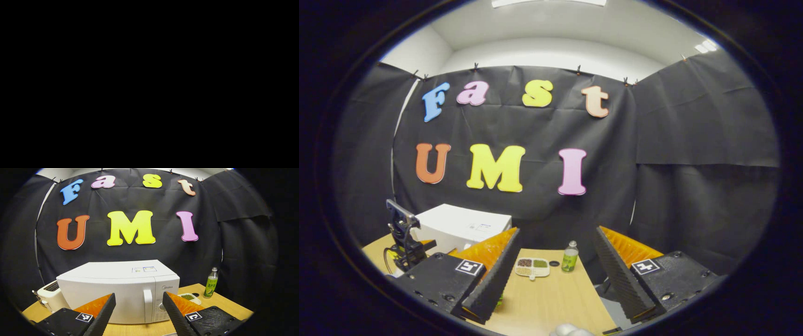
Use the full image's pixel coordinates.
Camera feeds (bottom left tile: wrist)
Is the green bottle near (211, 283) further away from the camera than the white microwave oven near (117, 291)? Yes.
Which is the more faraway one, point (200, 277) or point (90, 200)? Point (200, 277).
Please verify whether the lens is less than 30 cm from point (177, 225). No.
